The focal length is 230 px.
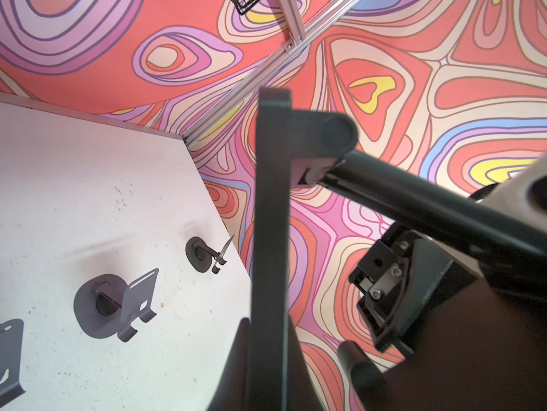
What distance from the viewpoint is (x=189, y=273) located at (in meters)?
0.500

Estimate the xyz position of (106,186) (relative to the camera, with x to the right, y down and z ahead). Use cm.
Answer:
(-32.1, -3.4, 41.1)

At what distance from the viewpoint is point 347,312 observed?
685 mm

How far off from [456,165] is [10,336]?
0.787m

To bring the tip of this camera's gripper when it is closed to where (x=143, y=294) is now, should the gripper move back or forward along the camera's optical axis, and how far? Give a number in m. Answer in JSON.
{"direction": "forward", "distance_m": 0.218}

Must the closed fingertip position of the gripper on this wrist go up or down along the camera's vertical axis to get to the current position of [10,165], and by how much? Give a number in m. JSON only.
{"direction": "up", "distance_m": 0.102}

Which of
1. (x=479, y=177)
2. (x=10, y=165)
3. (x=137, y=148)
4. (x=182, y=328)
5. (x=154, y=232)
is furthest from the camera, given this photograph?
(x=479, y=177)

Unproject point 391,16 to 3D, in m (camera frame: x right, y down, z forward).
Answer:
(0.288, -0.435, 0.584)

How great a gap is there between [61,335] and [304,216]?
22.37 inches

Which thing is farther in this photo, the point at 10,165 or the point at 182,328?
the point at 182,328

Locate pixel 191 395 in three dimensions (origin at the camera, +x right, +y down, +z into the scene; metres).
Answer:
(-0.141, 0.303, 0.385)

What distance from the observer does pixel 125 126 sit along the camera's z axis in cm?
53.9

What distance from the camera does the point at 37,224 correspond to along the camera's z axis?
0.963 ft

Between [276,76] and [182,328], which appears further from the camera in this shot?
[276,76]

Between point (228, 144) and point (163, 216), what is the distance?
33.8 cm

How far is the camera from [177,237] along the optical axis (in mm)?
516

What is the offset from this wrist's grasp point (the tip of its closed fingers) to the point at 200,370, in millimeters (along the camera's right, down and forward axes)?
(-129, 238, 324)

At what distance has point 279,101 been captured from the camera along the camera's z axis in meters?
0.061

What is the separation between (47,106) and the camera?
384mm

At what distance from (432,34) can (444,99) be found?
14.5cm

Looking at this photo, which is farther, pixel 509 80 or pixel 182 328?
pixel 509 80

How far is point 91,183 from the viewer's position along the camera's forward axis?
389 millimetres

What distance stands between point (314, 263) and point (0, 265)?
64.2cm

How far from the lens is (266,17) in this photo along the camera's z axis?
539 mm

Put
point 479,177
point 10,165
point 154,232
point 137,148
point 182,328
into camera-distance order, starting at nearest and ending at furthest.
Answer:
point 10,165, point 182,328, point 154,232, point 137,148, point 479,177

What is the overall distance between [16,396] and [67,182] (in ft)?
0.914

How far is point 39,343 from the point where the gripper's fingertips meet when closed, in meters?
0.325
